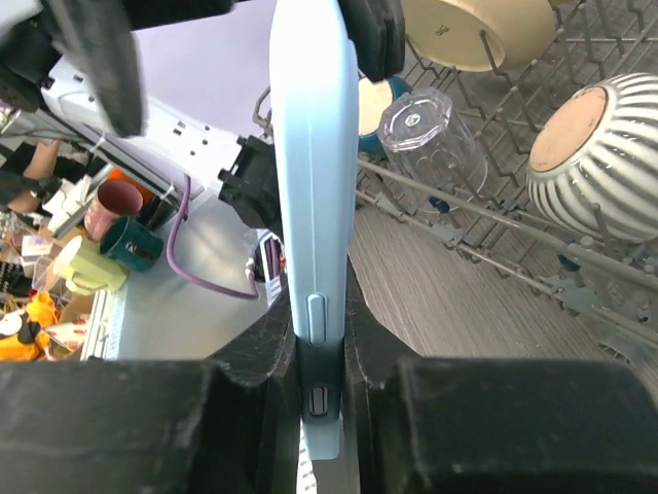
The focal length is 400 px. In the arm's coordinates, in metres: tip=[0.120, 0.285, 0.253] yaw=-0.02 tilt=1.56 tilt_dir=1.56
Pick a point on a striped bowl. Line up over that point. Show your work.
Striped bowl: at (594, 151)
Going straight down, the gripper lands at: (506, 438)
Gap right in the picture: about 0.118 m
Gap up in the picture: about 0.104 m
Picture right, in the arm's axes = (cos(yaw), sin(yaw)) = (cos(-0.02), sin(-0.02)) = (1.000, -0.020)
Picture up, in the arm's axes = (-sin(yaw), cos(yaw)) = (0.020, 1.000)
Move = gap right * picture right + gap up * picture up = 0.118 * (1.000, -0.020) + 0.104 * (0.020, 1.000) = (0.120, 0.102) m
Target = tip + move = (0.120, 0.285) + (0.120, 0.102) = (0.240, 0.387) m
Distance to move = sqrt(0.120^2 + 0.102^2) = 0.157 m
Lined up to begin with (within 0.02 m)? 0.157 >= 0.02, so no
